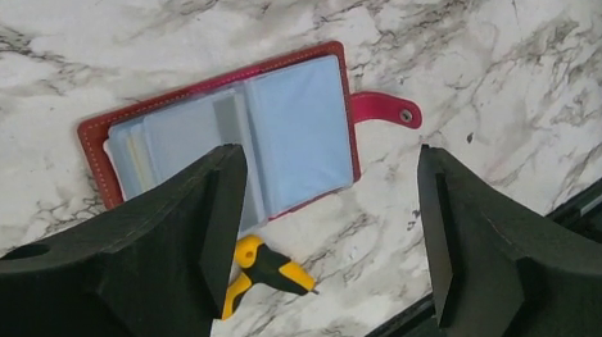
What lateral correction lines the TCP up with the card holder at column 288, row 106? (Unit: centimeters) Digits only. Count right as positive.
-3.3
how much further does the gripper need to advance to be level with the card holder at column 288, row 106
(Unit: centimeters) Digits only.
11.0
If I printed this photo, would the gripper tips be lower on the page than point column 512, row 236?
no
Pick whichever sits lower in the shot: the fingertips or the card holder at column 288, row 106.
the fingertips
